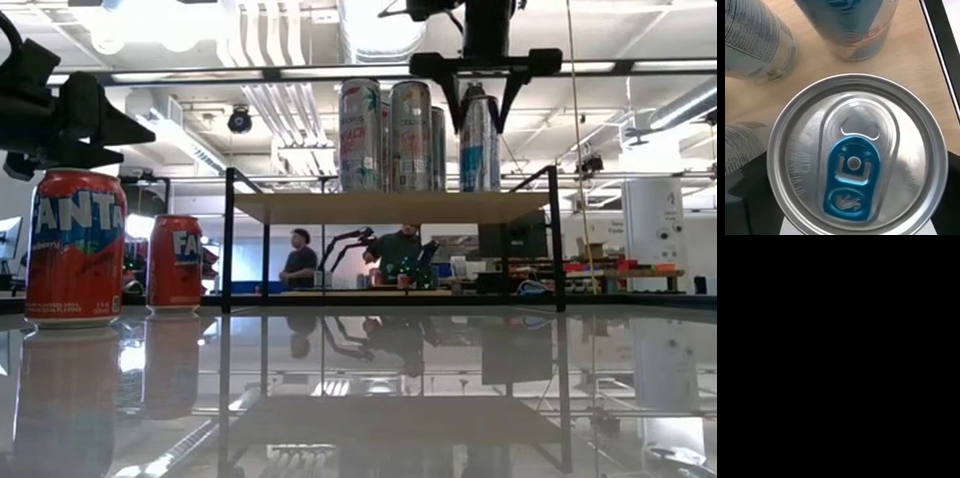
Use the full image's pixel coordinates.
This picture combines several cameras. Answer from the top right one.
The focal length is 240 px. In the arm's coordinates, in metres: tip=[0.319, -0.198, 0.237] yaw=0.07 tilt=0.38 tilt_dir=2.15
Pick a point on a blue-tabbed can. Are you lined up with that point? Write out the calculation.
Blue-tabbed can: at (858, 163)
Where the gripper would land: (858, 152)
Error right in the image: about 0.003 m
Error up in the image: about 0.004 m
Image right, in the arm's axes = (cos(yaw), sin(yaw)) = (cos(0.07), sin(0.07)) = (0.998, 0.070)
Image up, in the arm's axes = (-sin(yaw), cos(yaw)) = (-0.070, 0.998)
Move = error right * image right + error up * image up = 0.003 * (0.998, 0.070) + 0.004 * (-0.070, 0.998) = (0.003, 0.004) m
New position = tip + move = (0.319, -0.198) + (0.003, 0.004) = (0.322, -0.194) m
Length of the move = sqrt(0.003^2 + 0.004^2) = 0.005 m
Lined up (within 0.02 m)? 0.005 < 0.02, so yes
